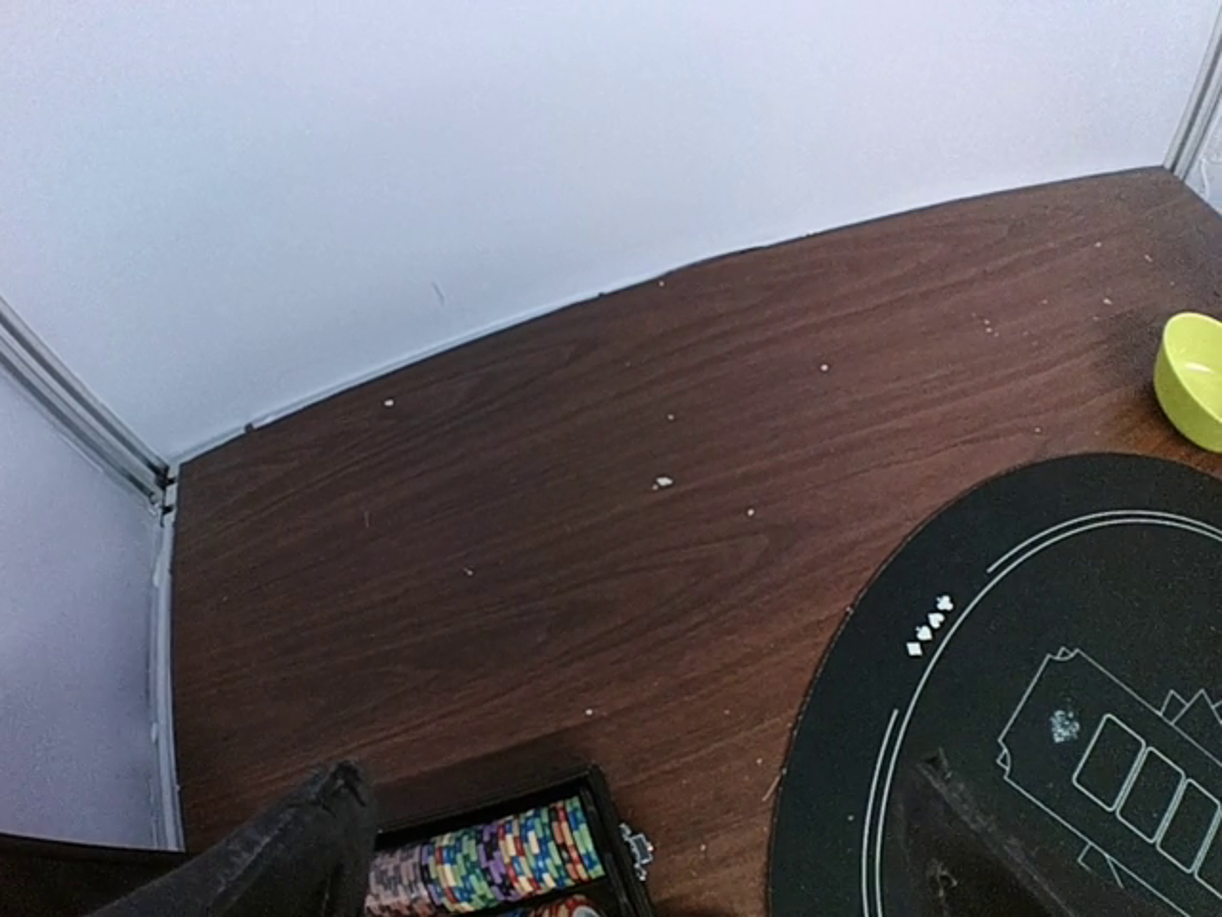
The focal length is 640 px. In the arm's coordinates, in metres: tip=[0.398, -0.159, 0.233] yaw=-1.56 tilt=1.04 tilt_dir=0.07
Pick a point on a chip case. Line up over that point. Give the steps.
Chip case: at (485, 856)
Spot straight below the gripper: (691, 844)
Offset right in the picture ≈ -0.087 m
Offset up in the picture ≈ -0.008 m
Picture right, in the arm's axes = (cos(yaw), sin(yaw)) = (cos(-1.56), sin(-1.56)) = (0.011, -1.000)
Picture up, in the arm's axes = (-sin(yaw), cos(yaw)) = (1.000, 0.011)
Move = offset right · picture right + offset up · picture up = -0.087 · (0.011, -1.000) + (-0.008) · (1.000, 0.011) = (-0.009, 0.087) m
Goal = tip + move = (0.398, -0.159) + (-0.009, 0.087) = (0.389, -0.072) m
Distance to move = √((-0.009)² + 0.087²) = 0.087 m
Lined up before moving (within 0.02 m)? 0.087 ≥ 0.02, so no
